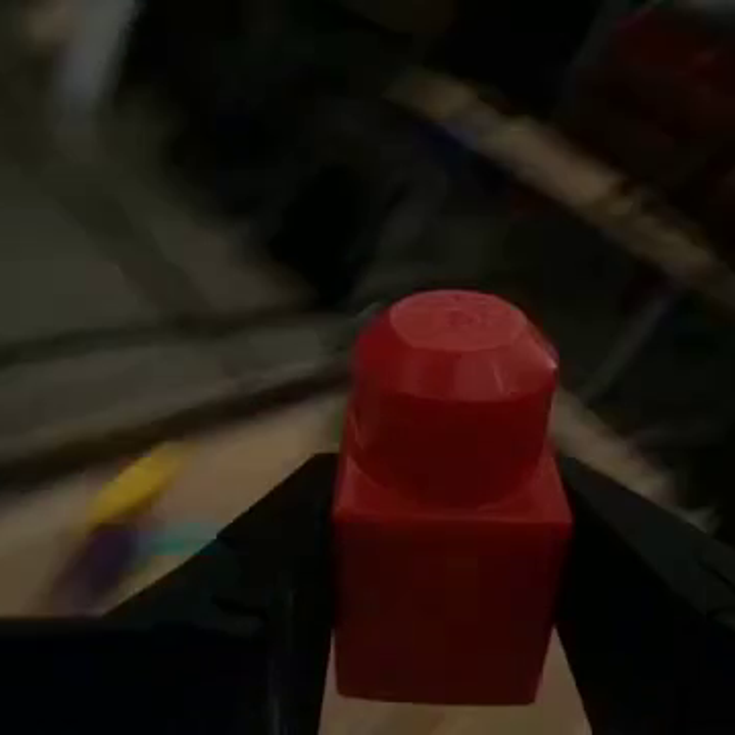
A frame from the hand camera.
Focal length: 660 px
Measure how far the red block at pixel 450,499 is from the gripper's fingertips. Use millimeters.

27 millimeters

